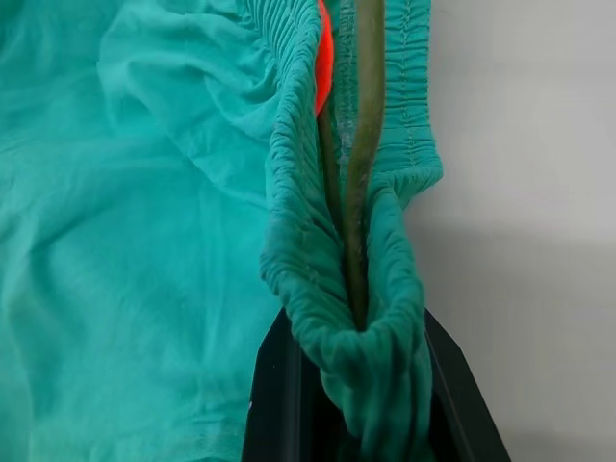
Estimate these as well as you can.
point x=33, y=209 z distance from camera	13.5 cm
point x=405, y=35 z distance from camera	10.9 cm
point x=326, y=151 z distance from camera	8.6 cm
point x=117, y=401 z distance from camera	11.1 cm
